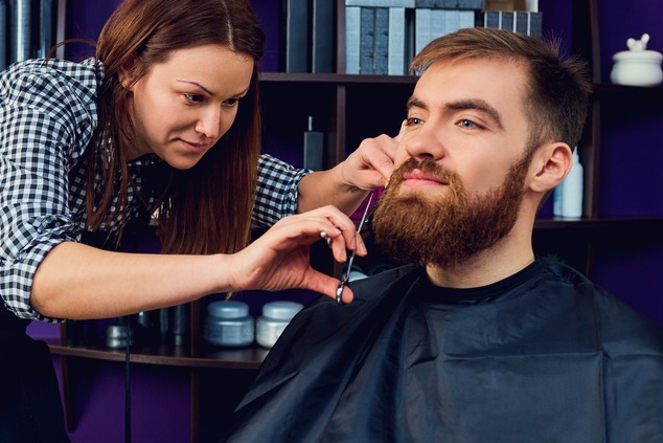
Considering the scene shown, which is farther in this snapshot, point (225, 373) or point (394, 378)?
point (225, 373)

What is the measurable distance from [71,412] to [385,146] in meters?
1.99

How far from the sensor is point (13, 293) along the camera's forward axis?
48.1 inches

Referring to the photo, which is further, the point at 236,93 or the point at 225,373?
the point at 225,373

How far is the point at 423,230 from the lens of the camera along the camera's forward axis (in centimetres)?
150

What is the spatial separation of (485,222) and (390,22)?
54.2 inches

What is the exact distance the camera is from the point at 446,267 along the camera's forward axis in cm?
157

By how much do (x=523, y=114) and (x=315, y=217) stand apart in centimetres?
57

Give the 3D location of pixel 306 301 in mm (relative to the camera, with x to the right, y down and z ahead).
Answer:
(-94, 300, 3178)

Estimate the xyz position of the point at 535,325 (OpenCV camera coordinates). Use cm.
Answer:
(35, 18, 149)

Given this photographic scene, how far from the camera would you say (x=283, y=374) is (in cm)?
158

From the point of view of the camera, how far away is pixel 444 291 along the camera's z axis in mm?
1592

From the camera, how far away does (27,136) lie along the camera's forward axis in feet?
4.24

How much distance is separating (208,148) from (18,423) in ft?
2.11

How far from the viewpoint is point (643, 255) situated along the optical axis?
338cm

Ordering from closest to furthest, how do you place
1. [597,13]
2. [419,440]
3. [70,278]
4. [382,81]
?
[70,278]
[419,440]
[382,81]
[597,13]

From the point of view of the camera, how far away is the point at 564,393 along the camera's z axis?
4.53 ft

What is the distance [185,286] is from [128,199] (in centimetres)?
56

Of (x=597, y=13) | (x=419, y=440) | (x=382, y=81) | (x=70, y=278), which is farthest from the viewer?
(x=597, y=13)

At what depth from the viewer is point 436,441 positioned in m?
1.38

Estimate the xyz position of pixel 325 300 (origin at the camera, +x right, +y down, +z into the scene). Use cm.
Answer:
(-1, 16, 177)

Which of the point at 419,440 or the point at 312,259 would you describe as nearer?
the point at 419,440

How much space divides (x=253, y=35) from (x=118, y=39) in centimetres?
24
